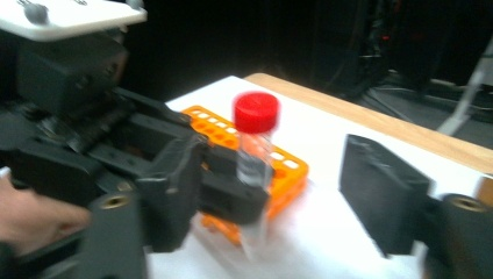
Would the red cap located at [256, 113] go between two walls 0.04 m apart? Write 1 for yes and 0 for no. 1
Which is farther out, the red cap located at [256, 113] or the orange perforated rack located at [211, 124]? The farther one is the orange perforated rack.
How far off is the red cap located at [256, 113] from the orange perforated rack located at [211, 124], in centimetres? They're about 29.7 cm apart.
